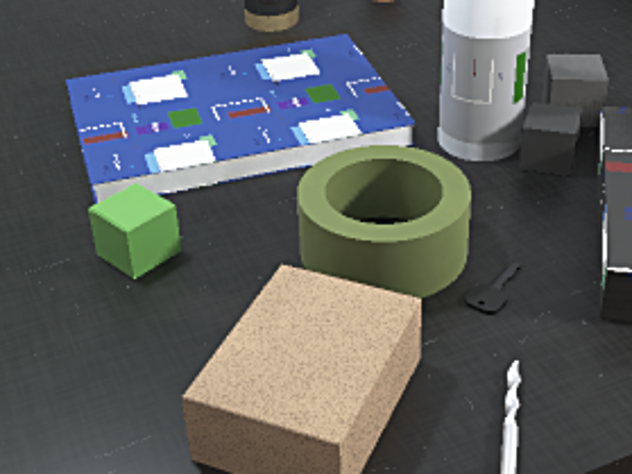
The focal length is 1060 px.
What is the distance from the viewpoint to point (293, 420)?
51.9cm

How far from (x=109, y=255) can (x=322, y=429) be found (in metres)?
0.244

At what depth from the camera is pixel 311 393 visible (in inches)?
21.01

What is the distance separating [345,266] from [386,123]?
7.27 inches

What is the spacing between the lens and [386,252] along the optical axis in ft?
2.094

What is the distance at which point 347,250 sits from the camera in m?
0.644

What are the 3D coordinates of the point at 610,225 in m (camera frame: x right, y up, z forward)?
(0.183, 0.007, 0.653)

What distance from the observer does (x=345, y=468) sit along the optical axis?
52.3cm

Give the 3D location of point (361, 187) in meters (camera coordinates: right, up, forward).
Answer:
(0.031, 0.034, 0.719)

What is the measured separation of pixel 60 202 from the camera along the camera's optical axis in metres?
0.765

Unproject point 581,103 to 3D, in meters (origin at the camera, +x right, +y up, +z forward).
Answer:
(0.205, 0.103, 0.813)

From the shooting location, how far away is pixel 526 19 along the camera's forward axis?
0.735m

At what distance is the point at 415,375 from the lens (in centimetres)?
60.9

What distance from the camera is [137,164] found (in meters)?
0.766
